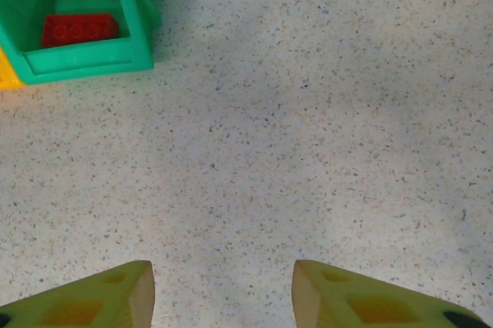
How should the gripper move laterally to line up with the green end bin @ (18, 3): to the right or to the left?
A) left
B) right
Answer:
A) left
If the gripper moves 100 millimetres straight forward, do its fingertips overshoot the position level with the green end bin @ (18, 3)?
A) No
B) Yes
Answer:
A) No
